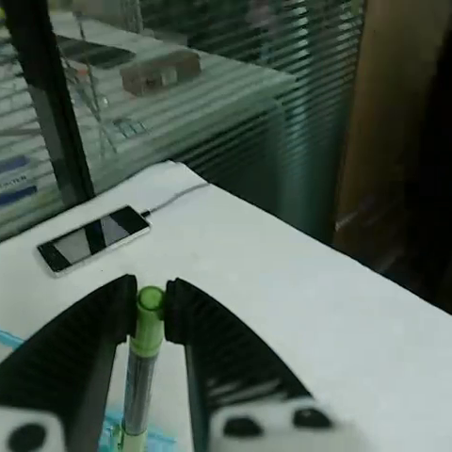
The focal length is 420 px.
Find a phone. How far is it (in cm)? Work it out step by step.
Pixel: (94, 240)
Opposite edges: (45, 260), (142, 214)
Apparent span = √((142 - 45)² + (260 - 214)²) = 107 px
Real span ≈ 16.7 cm
Depth = focal length × real span / apparent span = 420 × 16.7 / 107 = 65.6 cm
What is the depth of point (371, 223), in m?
1.501
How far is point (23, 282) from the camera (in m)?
0.597
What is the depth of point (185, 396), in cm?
43.0
